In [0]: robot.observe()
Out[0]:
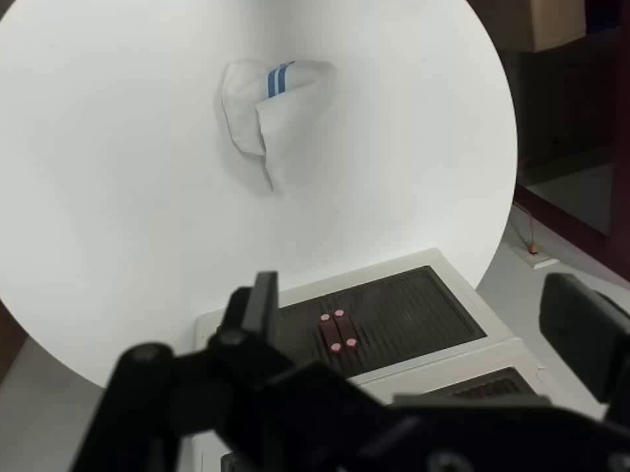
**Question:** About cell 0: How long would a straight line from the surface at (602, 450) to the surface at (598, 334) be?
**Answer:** Roughly 61 millimetres.

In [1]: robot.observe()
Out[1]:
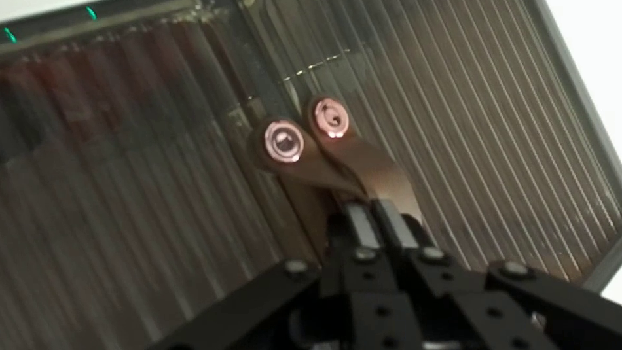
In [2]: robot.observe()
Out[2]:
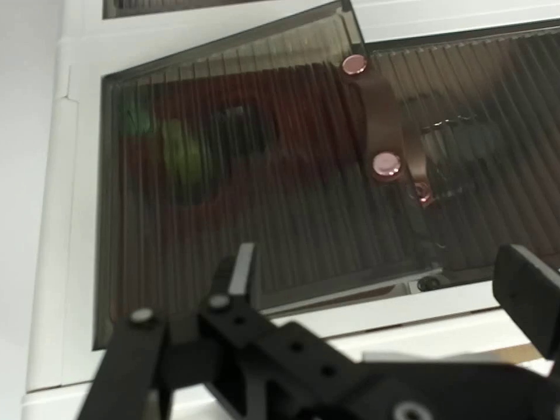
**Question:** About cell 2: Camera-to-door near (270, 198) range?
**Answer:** Its depth is about 293 millimetres.

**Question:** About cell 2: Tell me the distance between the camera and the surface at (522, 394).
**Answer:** 85 millimetres or so.

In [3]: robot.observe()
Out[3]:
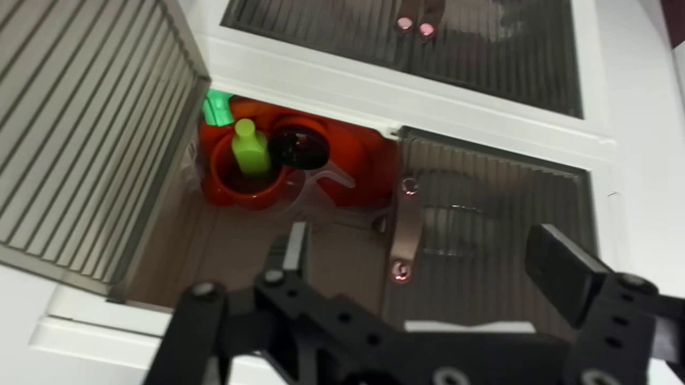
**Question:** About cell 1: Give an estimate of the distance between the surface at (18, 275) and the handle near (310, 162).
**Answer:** It comes to 96 millimetres.

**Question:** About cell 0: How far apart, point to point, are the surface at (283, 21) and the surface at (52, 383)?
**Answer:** It comes to 1229 millimetres.

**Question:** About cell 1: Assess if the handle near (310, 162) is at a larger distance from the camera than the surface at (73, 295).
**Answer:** yes

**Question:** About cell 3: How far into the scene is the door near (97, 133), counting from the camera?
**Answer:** Its depth is about 251 millimetres.

